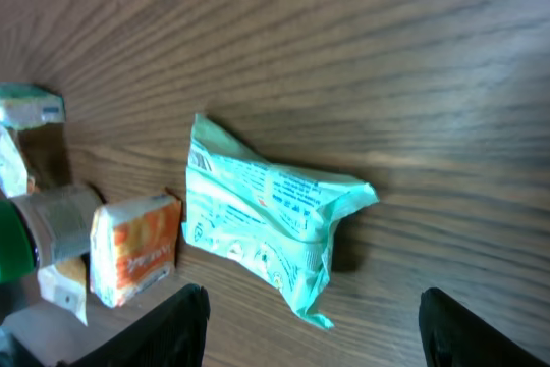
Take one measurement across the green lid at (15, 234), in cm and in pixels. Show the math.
Actual size ≈ 5.6 cm
Opposite edges: (15, 208), (15, 278)
Size in pixels = 278 - 208 = 70 px
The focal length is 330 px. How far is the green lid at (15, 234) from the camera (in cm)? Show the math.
Depth = focal length · actual size / size in pixels = 330 · 5.6 / 70 = 26.4 cm
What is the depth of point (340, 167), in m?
0.161
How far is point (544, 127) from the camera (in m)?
0.112
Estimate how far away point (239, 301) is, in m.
0.231
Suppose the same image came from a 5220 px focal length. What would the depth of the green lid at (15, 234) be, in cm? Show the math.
Depth = focal length · actual size / size in pixels = 5220 · 5.6 / 70 = 417.6 cm
